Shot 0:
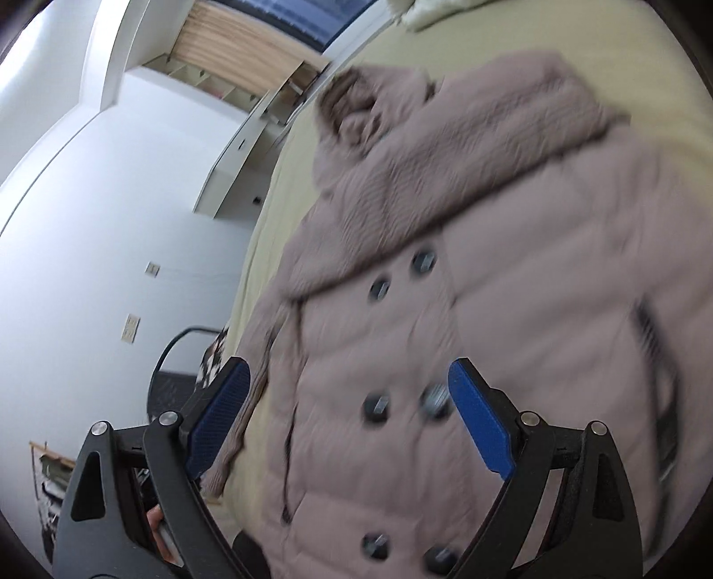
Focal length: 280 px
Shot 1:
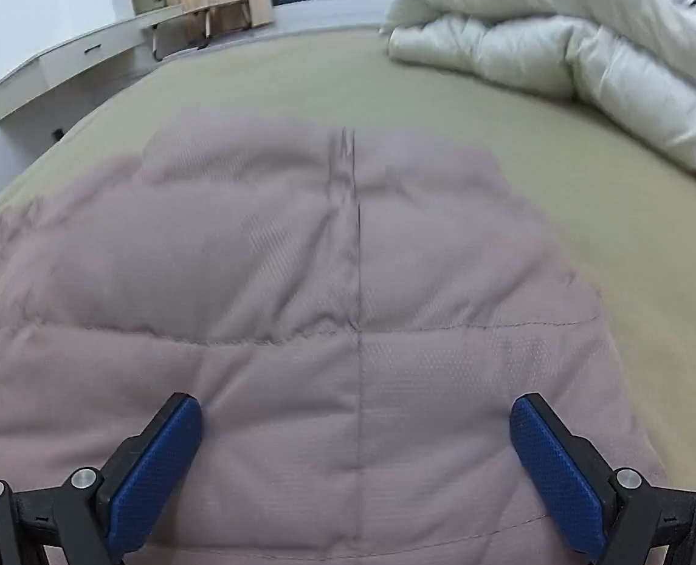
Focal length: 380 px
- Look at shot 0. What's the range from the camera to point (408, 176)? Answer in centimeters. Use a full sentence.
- Measured from the camera, point (408, 176) is 27.3 cm away.
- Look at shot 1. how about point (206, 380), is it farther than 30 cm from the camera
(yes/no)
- No
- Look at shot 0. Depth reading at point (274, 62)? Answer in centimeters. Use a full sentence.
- The distance from the camera to point (274, 62) comes out to 207.6 cm.
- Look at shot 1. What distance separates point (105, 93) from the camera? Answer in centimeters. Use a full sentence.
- Measured from the camera, point (105, 93) is 178.5 cm away.
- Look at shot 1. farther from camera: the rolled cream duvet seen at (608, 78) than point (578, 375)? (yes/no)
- Yes
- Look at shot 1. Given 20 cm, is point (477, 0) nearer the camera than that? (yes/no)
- No
